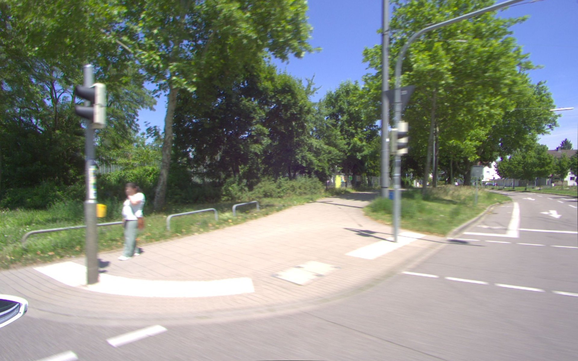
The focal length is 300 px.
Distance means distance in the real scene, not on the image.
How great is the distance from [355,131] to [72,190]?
22.2m

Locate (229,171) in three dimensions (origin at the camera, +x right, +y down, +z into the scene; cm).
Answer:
(-391, -91, 1928)

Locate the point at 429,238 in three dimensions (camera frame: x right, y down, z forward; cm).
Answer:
(407, 145, 858)

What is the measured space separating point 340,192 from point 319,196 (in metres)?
4.83

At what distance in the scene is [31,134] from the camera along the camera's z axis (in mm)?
17129

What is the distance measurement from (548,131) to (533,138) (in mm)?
4744

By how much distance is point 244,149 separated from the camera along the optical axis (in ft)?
57.8

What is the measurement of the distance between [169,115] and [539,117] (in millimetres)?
39854

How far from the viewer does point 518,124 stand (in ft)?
132

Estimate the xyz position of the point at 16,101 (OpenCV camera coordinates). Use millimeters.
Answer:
(-17287, -5140, 18728)

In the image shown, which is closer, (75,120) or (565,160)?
(75,120)

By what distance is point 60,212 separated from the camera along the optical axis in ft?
38.4

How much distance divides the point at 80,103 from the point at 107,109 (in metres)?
0.33

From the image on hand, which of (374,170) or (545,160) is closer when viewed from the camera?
(374,170)

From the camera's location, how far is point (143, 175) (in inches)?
766

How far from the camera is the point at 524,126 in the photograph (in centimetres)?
3629

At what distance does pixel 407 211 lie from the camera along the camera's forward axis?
11.1 metres

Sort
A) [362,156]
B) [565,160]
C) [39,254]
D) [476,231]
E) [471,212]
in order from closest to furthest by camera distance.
[39,254] → [476,231] → [471,212] → [362,156] → [565,160]

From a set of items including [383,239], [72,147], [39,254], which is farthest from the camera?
[72,147]

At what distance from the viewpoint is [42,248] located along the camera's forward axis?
232 inches

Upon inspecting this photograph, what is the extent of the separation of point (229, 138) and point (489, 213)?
1748 centimetres

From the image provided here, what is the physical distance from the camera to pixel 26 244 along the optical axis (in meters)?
5.73

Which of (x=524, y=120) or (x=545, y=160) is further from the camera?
(x=545, y=160)
